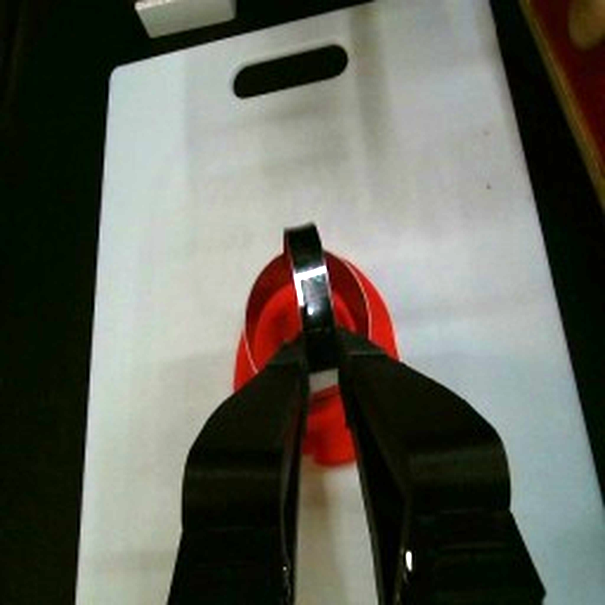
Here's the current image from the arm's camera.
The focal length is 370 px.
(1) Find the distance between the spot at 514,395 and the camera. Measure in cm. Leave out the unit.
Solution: 19
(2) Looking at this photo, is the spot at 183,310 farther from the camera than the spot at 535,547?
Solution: Yes
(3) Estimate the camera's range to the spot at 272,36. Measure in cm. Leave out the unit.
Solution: 26
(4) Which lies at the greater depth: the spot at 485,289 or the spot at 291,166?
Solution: spot at 291,166
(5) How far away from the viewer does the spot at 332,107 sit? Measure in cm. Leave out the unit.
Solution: 24
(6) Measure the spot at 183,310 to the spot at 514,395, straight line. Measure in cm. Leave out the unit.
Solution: 19
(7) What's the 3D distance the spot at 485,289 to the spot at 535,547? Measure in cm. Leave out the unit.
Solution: 10
